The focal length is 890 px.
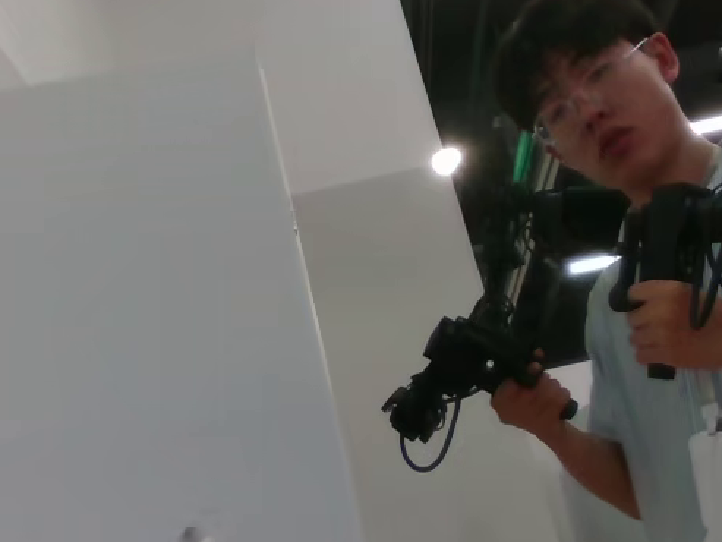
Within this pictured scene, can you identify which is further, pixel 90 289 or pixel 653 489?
pixel 653 489

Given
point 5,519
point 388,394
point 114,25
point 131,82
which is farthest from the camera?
point 114,25

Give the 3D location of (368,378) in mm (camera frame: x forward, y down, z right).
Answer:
(1917, 233, 16)

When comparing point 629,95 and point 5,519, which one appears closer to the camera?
point 5,519

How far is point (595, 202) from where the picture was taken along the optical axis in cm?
138.1

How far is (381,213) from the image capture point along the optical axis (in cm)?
208.8

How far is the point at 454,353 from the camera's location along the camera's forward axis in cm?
113.2

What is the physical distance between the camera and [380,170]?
2.136m

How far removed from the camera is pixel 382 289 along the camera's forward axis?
2.005 m

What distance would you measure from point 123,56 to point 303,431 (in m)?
1.704

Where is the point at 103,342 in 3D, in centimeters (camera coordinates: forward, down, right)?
(86.3, 7.0, -25.3)

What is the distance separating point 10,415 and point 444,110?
4.970 metres

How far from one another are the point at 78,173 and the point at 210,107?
15.9 cm

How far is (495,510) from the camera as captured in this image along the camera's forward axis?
178.3 centimetres

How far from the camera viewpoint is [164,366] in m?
0.852

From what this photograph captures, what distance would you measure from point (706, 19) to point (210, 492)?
449.0 centimetres

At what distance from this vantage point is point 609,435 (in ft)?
3.918

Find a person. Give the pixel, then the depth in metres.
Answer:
(636, 421), 1.132 metres
